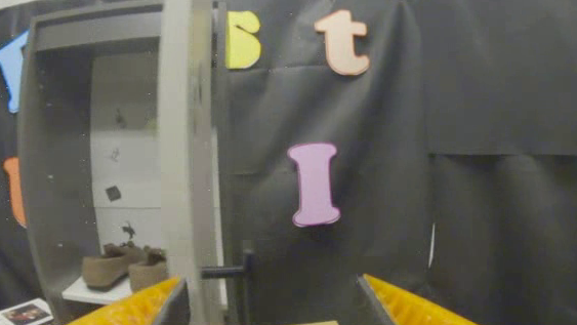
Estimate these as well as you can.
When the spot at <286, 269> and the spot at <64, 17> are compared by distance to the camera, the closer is the spot at <64, 17>.
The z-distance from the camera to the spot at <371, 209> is 41.4 in.
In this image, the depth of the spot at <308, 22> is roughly 40.1 in.
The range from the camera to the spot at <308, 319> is 41.3 in.
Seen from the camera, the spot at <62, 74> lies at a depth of 23.9 in.
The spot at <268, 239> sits 40.1 in from the camera.
